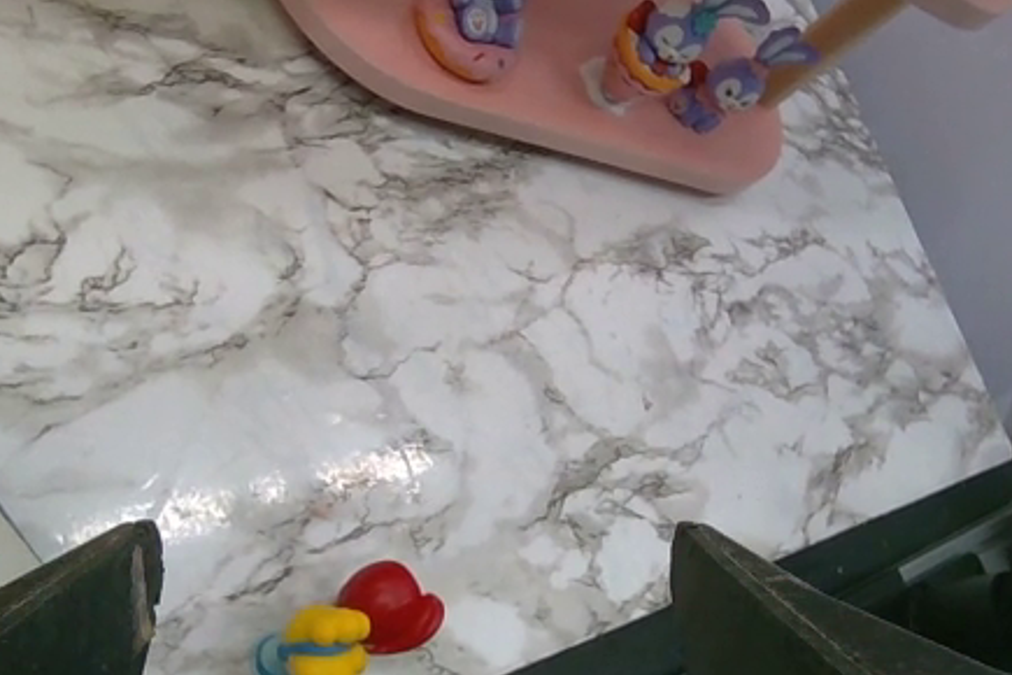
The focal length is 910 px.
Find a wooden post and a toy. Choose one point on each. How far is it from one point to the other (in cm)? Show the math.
Wooden post: pixel (841, 29), depth ≈ 58.6 cm
Toy: pixel (720, 91), depth ≈ 55.5 cm
Gap in the image plane ≈ 10.3 cm
Depth gap = 58.6 - 55.5 = 3.1 cm
Total distance = sqrt(gap in the image plane^2 + depth gap^2) = sqrt(10.3^2 + 3.1^2) = 10.8 cm
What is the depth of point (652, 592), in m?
0.475
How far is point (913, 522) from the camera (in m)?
0.631
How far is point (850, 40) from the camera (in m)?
0.589
